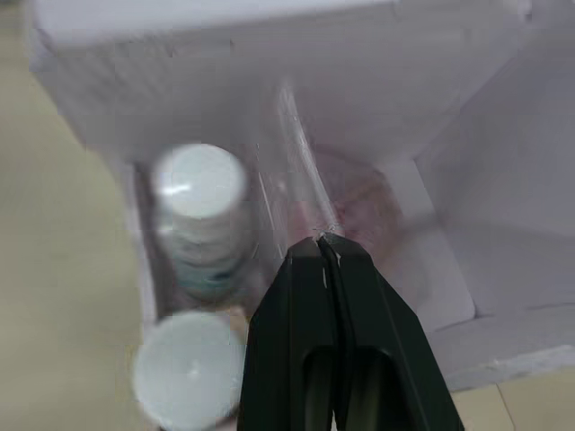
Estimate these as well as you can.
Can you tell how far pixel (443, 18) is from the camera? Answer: Maybe 4.8 inches.
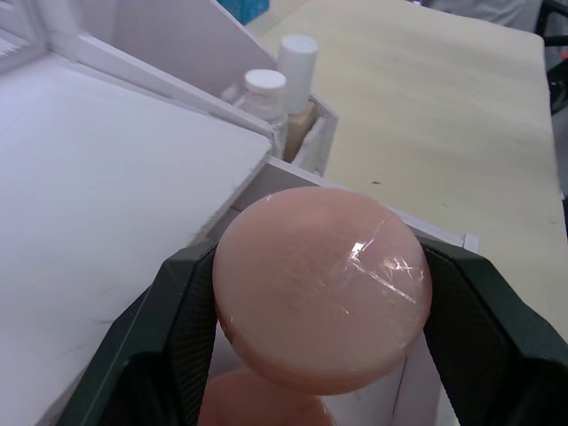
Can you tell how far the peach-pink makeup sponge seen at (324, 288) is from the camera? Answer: Maybe 3.2 inches.
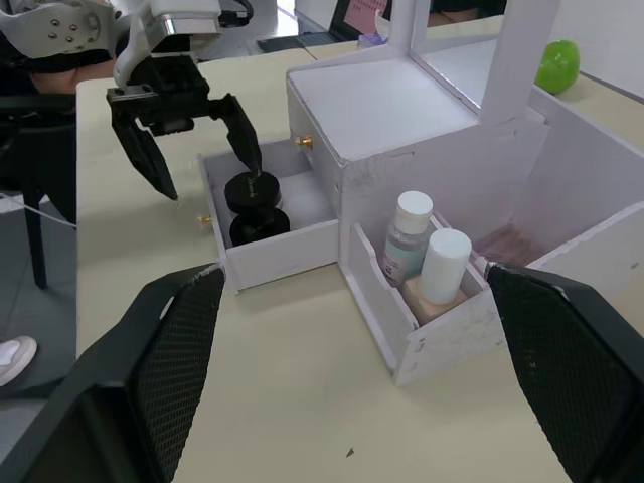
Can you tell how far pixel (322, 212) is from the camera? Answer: Maybe 15.4 inches.
